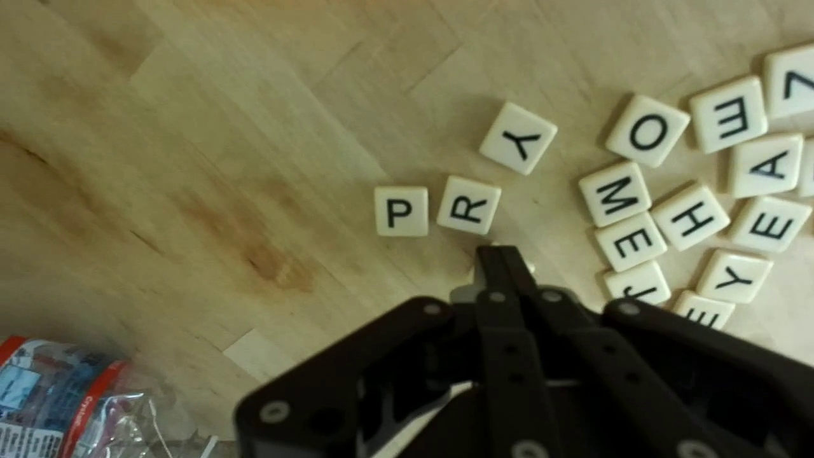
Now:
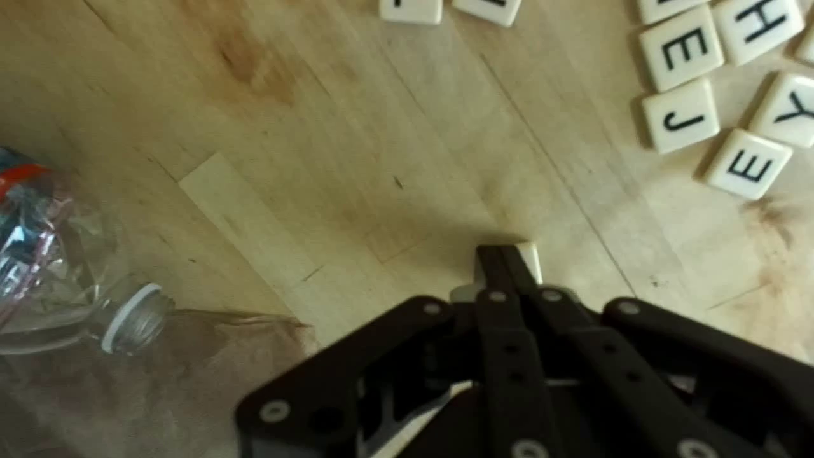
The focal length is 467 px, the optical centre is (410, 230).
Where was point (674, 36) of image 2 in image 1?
[623, 235]
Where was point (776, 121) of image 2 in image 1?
[717, 287]
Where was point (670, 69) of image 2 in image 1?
[623, 257]
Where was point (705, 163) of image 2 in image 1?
hidden
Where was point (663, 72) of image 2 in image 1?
[618, 259]
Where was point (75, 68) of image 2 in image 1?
[128, 278]
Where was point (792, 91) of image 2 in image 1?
[727, 266]
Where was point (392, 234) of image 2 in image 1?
hidden
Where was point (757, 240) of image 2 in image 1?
hidden
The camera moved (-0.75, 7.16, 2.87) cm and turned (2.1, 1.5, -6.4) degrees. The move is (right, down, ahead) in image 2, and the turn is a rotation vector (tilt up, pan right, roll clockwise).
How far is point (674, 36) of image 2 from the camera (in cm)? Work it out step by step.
In image 1: (623, 235)
Lens distortion: small
With the camera's turn undone = (623, 235) rotated by (-2.1, -1.5, 6.4) degrees = (606, 275)
Shift in y = 275 − 36 = 239 px
Pixels from centre = 275 − 230 = 45 px
Depth = (focal length × move down − pixels from centre × move ahead) / shift = (467 × 7.16 − 45 × 2.87) / 239 = (3343.72 − 129.15) / 239 = 3214.57 / 239 = 13.5 cm
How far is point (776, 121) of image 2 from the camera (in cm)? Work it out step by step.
In image 1: (717, 287)
Lens distortion: small
With the camera's turn undone = (717, 287) rotated by (-2.1, -1.5, 6.4) degrees = (693, 336)
Shift in y = 336 − 121 = 215 px
Pixels from centre = 336 − 230 = 106 px
Depth = (focal length × move down − pixels from centre × move ahead) / shift = (467 × 7.16 − 106 × 2.87) / 215 = (3343.72 − 304.22) / 215 = 3039.5 / 215 = 14.1 cm
